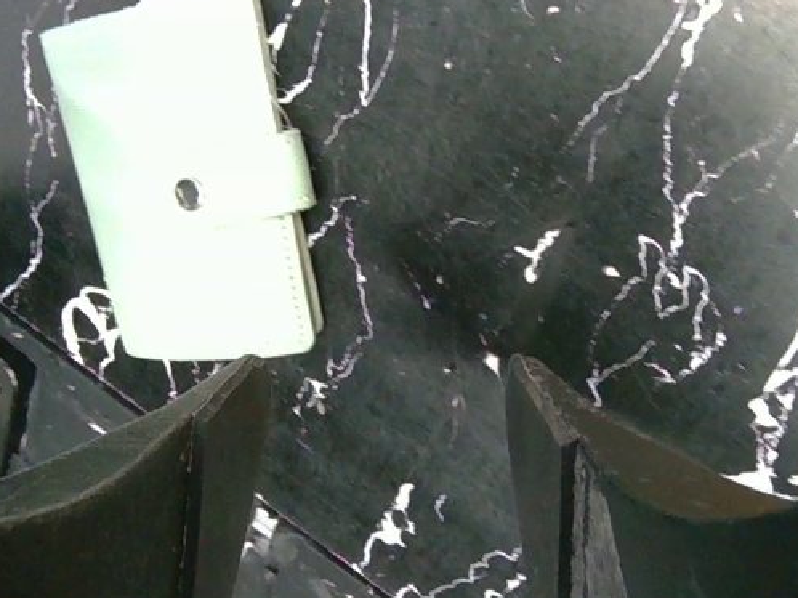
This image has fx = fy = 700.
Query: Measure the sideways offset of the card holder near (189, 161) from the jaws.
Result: The off-center distance of the card holder from the gripper centerline is 2.3in left.
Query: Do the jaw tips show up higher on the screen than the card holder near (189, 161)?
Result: No.
